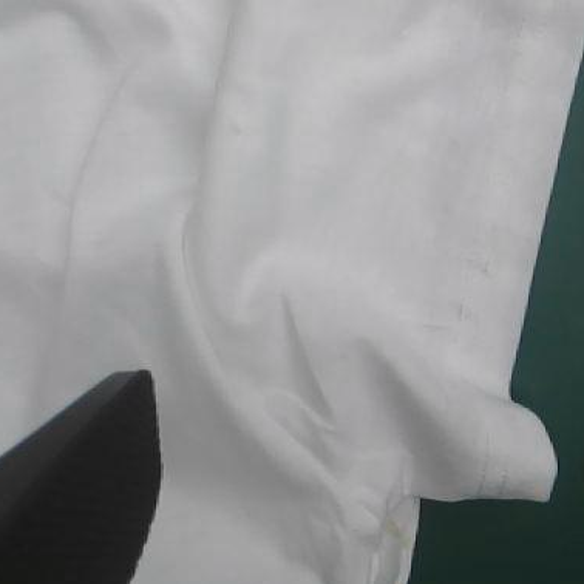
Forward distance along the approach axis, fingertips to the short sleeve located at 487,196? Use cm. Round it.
roughly 14 cm
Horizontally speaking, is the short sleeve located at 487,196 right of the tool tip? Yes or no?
yes
